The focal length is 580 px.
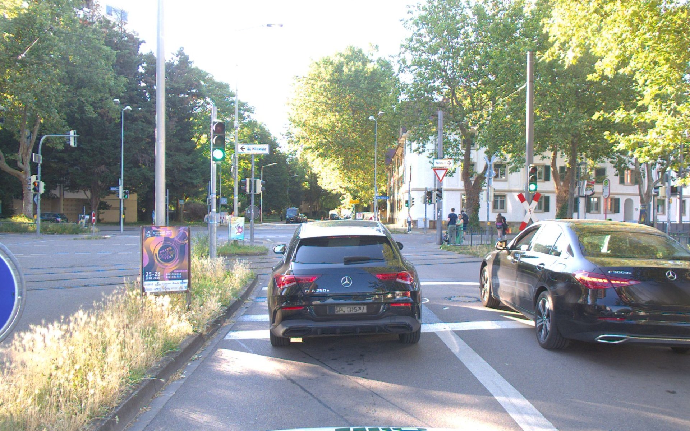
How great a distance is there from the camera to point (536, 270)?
23.9 feet

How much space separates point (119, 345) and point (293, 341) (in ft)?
5.53

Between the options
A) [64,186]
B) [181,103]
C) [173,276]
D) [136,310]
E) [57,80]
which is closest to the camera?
[136,310]

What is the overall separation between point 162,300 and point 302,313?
2.31 metres

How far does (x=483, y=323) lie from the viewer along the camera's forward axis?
8.06m

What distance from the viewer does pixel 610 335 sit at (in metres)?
5.64

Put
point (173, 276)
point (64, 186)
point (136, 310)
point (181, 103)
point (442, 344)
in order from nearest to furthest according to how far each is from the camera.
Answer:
point (442, 344), point (136, 310), point (173, 276), point (181, 103), point (64, 186)

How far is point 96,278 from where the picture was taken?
13.9 metres

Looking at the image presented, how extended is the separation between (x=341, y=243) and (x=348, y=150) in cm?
5674

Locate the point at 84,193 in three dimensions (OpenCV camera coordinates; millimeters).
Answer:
(-30299, -2029, 65973)

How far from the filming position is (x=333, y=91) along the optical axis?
61.8 m

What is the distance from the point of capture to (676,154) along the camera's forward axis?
49.7 ft

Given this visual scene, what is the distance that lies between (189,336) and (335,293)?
2.01 m

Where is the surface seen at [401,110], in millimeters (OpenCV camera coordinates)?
(3886, -7354, 44285)

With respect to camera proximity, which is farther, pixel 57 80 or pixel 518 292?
pixel 57 80

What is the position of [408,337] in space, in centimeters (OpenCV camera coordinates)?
(63, 131, 639)

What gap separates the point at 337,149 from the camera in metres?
61.8

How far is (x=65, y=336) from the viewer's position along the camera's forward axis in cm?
519

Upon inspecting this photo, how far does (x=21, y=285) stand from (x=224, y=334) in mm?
4677

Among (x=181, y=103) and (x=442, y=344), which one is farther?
(x=181, y=103)

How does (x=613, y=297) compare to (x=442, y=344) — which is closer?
(x=613, y=297)

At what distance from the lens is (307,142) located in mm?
65782

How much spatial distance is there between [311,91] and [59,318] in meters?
61.4
